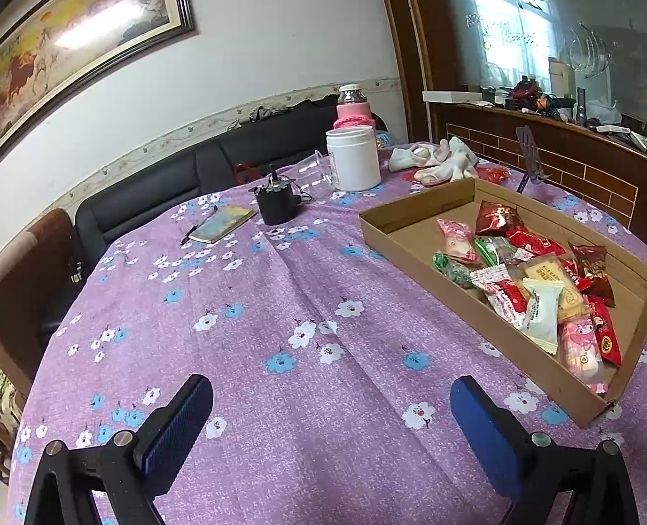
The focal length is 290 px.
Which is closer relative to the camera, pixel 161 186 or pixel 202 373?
pixel 202 373

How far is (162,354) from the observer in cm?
24.8

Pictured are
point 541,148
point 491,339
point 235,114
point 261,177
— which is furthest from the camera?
point 235,114

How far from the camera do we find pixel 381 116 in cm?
172.6

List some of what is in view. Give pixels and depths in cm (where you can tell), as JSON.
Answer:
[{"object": "pink bottle", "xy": [352, 107], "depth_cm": 51.7}, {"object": "shallow cardboard tray", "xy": [385, 232]}, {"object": "notebook", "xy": [221, 223], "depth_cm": 48.0}, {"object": "white jar", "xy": [352, 163], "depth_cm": 46.1}]

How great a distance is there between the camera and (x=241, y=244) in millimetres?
409

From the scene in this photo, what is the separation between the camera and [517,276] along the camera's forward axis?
0.713 ft

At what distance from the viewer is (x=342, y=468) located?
138mm

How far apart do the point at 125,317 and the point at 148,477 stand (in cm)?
34.2

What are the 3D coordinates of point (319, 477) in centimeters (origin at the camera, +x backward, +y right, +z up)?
(-13.5, -0.3, -12.6)

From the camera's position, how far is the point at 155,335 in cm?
27.3

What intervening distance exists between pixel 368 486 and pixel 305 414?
66mm

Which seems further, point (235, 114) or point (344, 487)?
point (235, 114)

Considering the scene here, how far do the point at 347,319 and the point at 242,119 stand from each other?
63.31 inches

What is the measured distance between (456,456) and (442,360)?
0.242 ft

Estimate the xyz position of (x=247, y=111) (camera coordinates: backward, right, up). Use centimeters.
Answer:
(-148.3, -44.0, 89.0)

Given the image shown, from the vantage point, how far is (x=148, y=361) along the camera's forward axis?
243 mm

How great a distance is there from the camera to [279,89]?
1.48m
